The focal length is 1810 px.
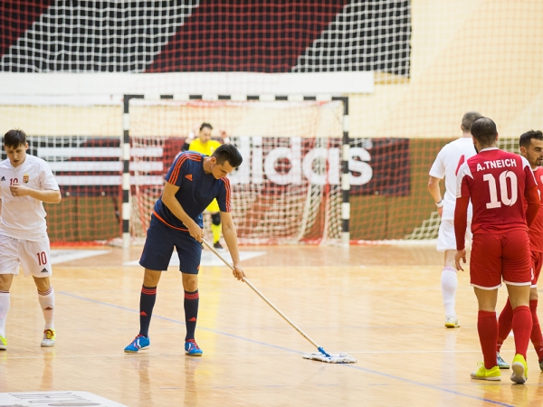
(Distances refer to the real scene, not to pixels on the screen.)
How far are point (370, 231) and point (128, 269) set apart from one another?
509 inches

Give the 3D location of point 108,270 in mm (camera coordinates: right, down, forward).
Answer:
(-2471, 1020, 27377)

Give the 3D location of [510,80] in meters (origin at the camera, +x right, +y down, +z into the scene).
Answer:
(5.74, -2.94, 43.34)

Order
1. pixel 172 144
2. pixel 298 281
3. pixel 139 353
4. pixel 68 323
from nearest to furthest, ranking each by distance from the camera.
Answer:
pixel 139 353 → pixel 68 323 → pixel 298 281 → pixel 172 144

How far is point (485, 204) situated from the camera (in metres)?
12.1

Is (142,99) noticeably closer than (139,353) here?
No

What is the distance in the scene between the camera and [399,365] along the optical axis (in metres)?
13.4

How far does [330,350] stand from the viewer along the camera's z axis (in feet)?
48.1

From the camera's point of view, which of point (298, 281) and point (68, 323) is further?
point (298, 281)

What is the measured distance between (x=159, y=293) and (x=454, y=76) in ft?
73.2

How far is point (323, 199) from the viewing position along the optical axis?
128 ft

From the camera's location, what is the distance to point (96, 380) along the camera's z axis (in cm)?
1200

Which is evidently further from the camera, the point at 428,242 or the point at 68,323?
the point at 428,242

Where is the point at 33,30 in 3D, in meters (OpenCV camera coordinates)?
(-5.55, -4.05, 42.32)

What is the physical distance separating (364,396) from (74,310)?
337 inches

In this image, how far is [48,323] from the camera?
49.2 feet

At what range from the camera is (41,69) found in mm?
42476

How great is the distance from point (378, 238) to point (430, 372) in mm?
27008

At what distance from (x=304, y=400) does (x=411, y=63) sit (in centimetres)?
3317

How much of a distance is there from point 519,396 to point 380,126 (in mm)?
32462

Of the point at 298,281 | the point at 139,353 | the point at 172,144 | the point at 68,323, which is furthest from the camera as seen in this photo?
the point at 172,144

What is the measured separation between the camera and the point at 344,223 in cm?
3733

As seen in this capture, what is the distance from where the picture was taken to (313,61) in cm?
4346
